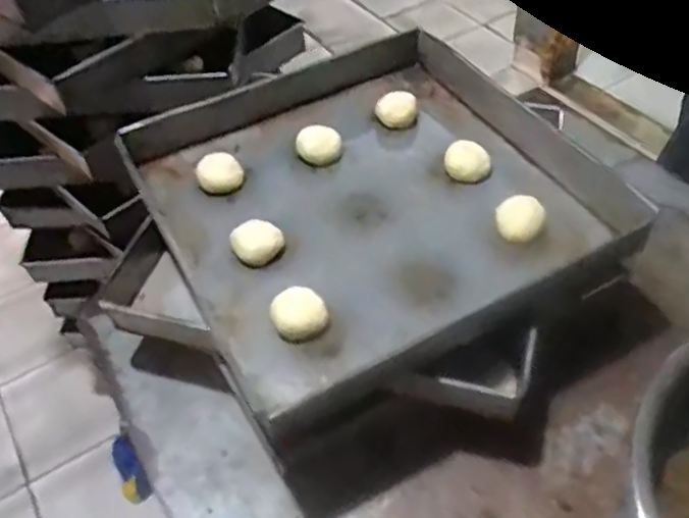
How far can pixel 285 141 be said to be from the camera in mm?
882

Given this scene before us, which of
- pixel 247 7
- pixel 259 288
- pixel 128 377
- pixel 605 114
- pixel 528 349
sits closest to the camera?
pixel 528 349

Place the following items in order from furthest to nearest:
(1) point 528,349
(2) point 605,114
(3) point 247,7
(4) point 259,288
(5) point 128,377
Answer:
(2) point 605,114
(3) point 247,7
(5) point 128,377
(4) point 259,288
(1) point 528,349

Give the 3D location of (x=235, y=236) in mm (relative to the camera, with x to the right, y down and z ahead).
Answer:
(-122, -26, 741)

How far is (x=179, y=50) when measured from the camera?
1.05m

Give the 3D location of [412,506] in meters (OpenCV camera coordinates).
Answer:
(0.068, 0.249, 0.666)

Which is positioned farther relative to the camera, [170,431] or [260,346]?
[170,431]

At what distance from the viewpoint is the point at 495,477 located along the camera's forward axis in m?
0.69

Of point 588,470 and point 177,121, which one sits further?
point 177,121

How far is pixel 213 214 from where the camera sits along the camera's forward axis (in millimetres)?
804

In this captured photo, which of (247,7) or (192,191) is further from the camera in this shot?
(247,7)

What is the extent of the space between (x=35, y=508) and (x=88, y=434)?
0.19m

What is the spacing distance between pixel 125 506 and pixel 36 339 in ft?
1.84

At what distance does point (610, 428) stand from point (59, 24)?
2.864 ft

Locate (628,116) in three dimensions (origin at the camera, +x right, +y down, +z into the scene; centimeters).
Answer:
(96.7, -48.4, 225.1)

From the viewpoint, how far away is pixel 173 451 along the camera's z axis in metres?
0.71

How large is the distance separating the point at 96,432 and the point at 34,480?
0.17 m

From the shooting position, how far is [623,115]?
2.25 meters

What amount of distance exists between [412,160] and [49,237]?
0.76 metres

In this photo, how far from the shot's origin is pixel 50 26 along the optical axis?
0.90 m

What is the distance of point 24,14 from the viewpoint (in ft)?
2.83

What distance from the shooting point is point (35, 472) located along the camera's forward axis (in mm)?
1558

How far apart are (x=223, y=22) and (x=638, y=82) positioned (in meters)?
1.89
